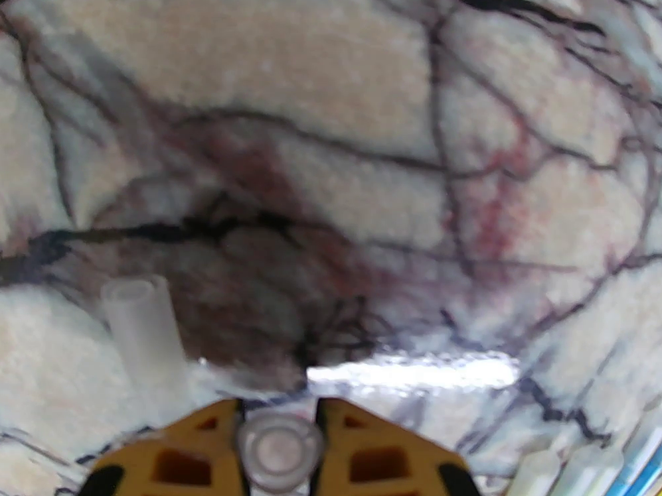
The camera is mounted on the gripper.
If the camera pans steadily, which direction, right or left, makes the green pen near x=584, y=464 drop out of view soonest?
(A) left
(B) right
(A) left
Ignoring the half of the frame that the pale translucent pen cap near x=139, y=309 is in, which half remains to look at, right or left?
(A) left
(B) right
(B) right
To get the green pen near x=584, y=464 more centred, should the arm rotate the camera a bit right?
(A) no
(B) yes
(B) yes
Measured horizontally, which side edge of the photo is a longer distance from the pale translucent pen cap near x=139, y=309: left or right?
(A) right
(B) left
(A) right
